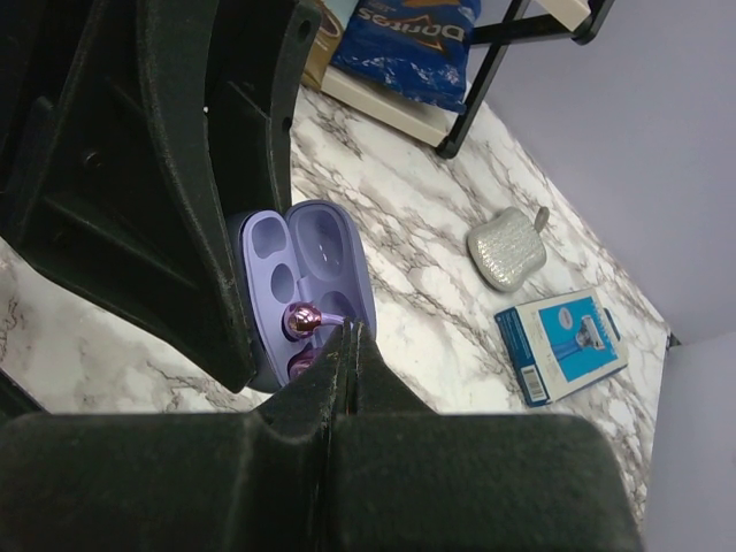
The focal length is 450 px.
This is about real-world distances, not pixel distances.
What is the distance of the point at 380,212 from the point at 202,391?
0.873 ft

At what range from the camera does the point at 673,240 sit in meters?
0.711

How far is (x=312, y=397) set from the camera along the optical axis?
88mm

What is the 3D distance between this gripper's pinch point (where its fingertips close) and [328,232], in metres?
0.037

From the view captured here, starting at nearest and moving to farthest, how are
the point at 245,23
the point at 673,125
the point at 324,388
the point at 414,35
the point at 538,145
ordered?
the point at 324,388, the point at 245,23, the point at 414,35, the point at 673,125, the point at 538,145

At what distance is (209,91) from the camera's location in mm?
153

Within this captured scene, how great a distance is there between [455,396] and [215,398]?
240 mm

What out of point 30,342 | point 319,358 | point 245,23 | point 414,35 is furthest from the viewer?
point 414,35

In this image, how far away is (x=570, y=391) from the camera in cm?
51.4

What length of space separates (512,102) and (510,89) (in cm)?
2.2

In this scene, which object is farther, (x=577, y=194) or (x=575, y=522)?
(x=577, y=194)

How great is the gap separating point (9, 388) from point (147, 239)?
219 millimetres

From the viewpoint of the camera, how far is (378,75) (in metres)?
0.500

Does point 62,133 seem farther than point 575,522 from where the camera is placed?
Yes

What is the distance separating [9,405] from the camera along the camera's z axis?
0.267m

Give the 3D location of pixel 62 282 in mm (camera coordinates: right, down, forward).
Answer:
(-92, 1, 133)

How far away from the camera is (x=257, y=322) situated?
0.141m

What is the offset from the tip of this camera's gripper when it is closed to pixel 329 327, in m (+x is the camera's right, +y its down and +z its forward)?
(-0.009, -0.002, 0.013)

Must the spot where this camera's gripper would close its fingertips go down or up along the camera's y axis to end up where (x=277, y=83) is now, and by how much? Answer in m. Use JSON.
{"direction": "up", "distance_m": 0.084}

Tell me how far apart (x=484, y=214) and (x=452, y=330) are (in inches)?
7.65

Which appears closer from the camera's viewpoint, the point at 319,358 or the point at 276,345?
the point at 319,358

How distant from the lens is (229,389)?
5.79 inches

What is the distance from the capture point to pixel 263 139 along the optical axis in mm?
154

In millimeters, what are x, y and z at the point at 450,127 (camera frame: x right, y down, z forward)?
(106, -203, 604)

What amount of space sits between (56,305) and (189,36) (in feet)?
0.867

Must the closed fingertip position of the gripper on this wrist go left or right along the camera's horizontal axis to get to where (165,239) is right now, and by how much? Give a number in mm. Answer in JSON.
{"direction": "left", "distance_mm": 54}

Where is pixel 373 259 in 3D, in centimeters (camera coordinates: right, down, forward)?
(0.2, -2.0, 46.7)
